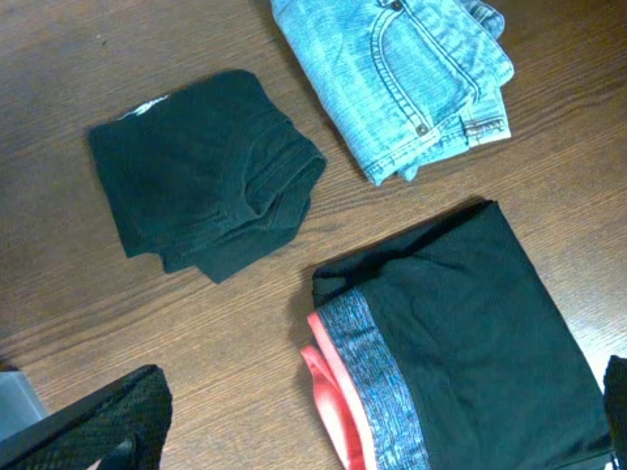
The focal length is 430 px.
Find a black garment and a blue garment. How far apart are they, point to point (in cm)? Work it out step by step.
Black garment: at (209, 165), depth ≈ 33.6 cm
Blue garment: at (406, 64), depth ≈ 35.0 cm
Difference across the image ≈ 18.0 cm
Depth difference = 35.0 - 33.6 = 1.4 cm
Straight-line distance = sqrt(difference across the image^2 + depth difference^2) = sqrt(18.0^2 + 1.4^2) = 18.1 cm
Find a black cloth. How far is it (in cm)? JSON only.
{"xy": [470, 324], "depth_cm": 33.5}
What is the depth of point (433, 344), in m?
0.325
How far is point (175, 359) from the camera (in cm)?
34.1
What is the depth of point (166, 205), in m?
0.329
